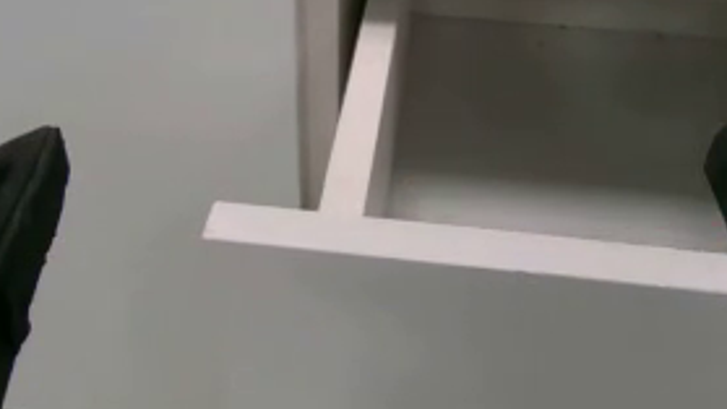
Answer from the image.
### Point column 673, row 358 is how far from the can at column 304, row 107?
This image doesn't seem to have a can in it.

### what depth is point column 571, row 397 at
I'd say 12.0 inches.

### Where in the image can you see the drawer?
column 548, row 352

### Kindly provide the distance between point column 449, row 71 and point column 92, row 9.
That's roughly 11.2 inches.

